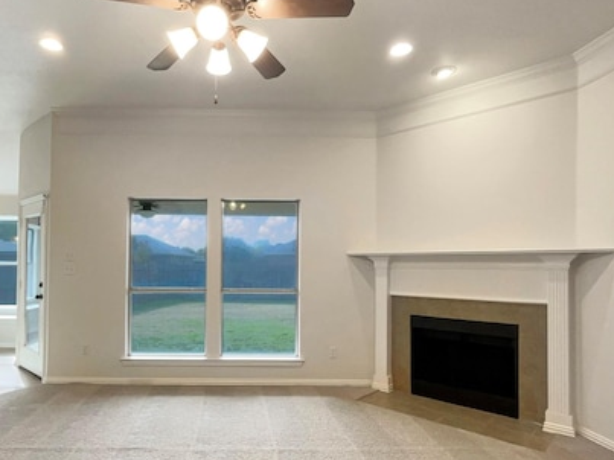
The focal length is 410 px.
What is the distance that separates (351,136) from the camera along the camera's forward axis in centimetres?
459

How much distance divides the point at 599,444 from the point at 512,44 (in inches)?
117

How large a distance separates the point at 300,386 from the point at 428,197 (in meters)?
2.32

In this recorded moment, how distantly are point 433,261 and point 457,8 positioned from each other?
2161 millimetres

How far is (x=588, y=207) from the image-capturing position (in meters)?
3.51

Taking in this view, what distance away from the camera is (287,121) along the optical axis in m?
4.48

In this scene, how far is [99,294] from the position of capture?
4029 millimetres

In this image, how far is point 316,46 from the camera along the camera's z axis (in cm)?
319

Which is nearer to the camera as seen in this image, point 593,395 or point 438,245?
point 593,395

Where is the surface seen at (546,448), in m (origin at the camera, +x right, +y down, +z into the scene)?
(1.65, 1.56, 3.07)

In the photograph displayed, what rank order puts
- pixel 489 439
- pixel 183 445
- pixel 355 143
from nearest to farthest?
pixel 183 445, pixel 489 439, pixel 355 143

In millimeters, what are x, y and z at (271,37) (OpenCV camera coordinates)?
(-281, -1365, 3012)

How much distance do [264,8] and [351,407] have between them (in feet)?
10.4

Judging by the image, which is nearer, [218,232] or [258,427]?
[258,427]

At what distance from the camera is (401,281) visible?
433cm

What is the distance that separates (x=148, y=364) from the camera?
4.03 metres

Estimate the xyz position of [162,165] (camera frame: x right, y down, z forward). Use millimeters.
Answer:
(-1588, -691, 4261)

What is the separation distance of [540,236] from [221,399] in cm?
310

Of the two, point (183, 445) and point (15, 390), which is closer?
point (183, 445)

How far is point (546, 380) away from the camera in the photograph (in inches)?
141

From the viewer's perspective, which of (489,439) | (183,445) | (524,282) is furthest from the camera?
(524,282)

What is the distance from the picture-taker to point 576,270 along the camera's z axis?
140 inches

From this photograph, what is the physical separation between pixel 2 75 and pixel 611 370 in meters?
5.37
